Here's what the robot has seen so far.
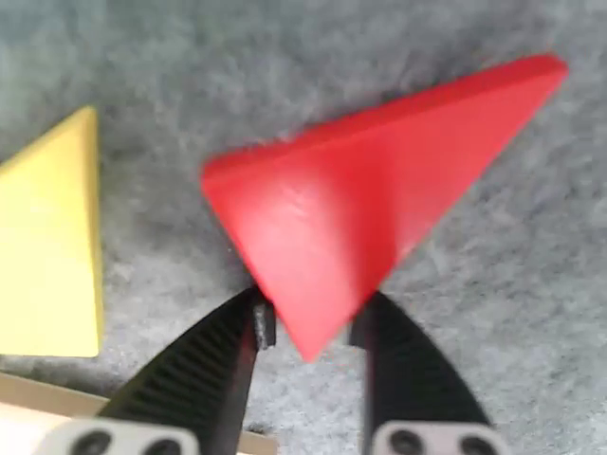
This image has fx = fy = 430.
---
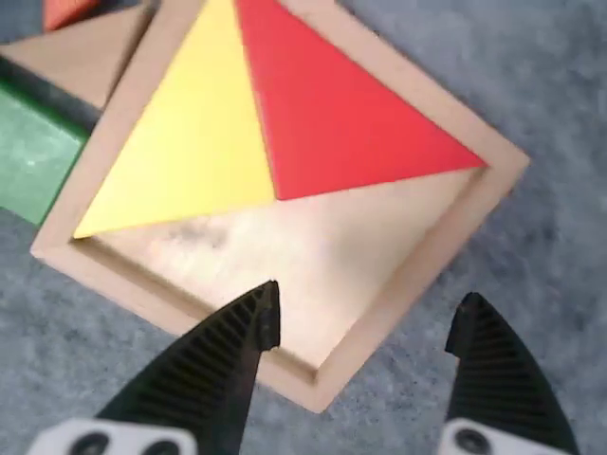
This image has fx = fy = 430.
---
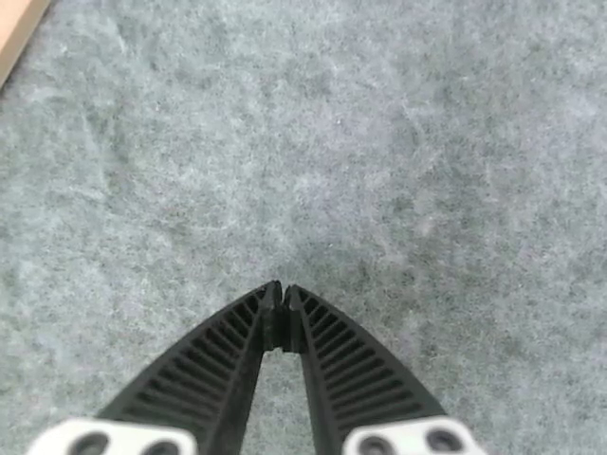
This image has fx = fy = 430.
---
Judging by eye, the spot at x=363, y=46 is 17 cm from the camera.
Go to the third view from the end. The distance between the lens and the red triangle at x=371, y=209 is 9 cm.
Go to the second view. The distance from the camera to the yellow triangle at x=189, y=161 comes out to 15 cm.
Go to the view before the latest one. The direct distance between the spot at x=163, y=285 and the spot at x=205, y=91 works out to 7 cm.
